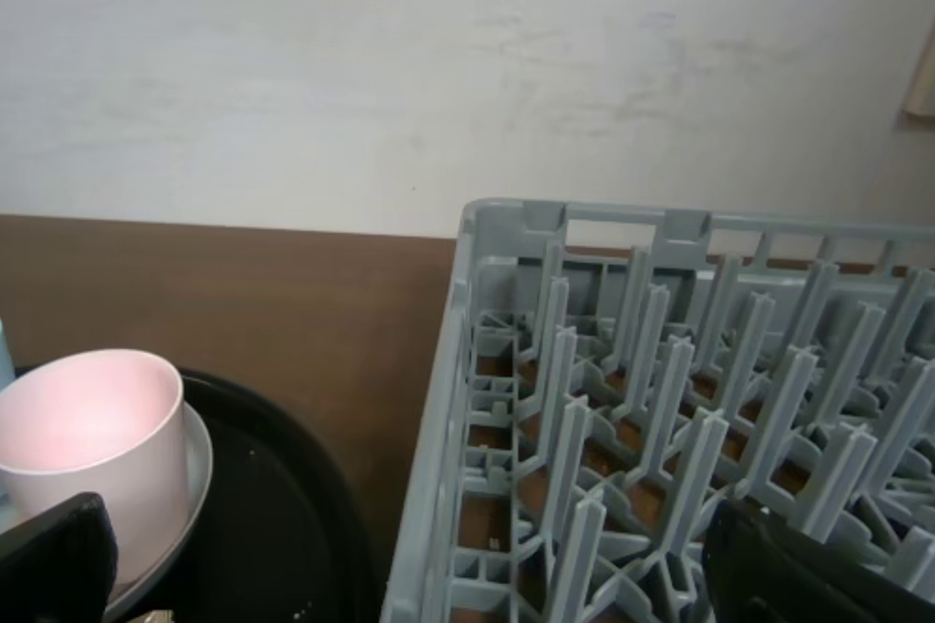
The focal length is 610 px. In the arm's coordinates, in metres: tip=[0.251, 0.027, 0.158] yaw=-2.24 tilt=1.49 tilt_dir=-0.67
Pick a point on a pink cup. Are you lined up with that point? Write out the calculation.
Pink cup: pixel (81, 426)
Where the gripper would land, going straight down: below the picture
Offset right in the picture ≈ -0.146 m
Offset up in the picture ≈ 0.149 m
Picture right, in the arm's axes = (cos(yaw), sin(yaw)) = (cos(-2.24), sin(-2.24)) = (-0.620, -0.784)
Picture up, in the arm's axes = (-sin(yaw), cos(yaw)) = (0.784, -0.620)
Move = offset right · picture right + offset up · picture up = -0.146 · (-0.620, -0.784) + 0.149 · (0.784, -0.620) = (0.207, 0.022) m
New position = tip + move = (0.251, 0.027) + (0.207, 0.022) = (0.458, 0.049) m
Length of the move = √(0.207² + 0.022²) = 0.208 m
Lined up (within 0.02 m)? 0.208 ≥ 0.02, so no
